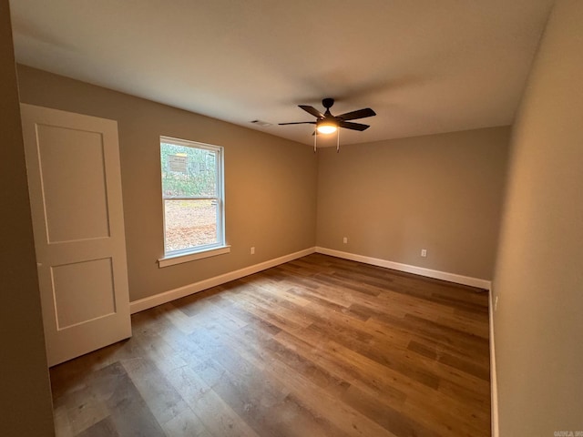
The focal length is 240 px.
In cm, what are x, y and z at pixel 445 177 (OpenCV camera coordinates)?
(250, -66, 385)

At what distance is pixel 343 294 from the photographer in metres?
3.38

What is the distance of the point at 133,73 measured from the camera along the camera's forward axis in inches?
83.0

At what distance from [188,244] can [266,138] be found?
2.19 metres

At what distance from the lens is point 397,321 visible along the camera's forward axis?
8.82ft

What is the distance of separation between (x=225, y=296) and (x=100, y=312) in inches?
54.5

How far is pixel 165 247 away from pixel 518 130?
158 inches

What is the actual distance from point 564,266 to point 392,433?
4.64 feet

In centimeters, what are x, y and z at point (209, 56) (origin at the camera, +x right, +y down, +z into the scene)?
(-64, -125, 184)

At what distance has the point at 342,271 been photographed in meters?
4.31

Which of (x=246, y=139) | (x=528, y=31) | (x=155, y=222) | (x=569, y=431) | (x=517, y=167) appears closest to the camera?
(x=569, y=431)

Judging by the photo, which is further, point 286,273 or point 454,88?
point 286,273

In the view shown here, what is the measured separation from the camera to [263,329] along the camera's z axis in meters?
2.50

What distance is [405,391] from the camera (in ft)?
5.78

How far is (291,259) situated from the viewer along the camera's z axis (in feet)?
16.4

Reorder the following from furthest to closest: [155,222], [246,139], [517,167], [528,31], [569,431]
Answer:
[246,139], [155,222], [517,167], [528,31], [569,431]

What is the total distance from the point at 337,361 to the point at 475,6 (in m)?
2.58

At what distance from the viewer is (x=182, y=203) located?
321cm

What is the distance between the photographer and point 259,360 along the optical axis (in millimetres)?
2055

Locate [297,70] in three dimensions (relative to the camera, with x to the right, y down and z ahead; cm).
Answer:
(5, -124, 200)

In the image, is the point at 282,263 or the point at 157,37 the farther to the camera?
the point at 282,263

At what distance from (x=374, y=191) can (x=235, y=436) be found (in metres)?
4.17
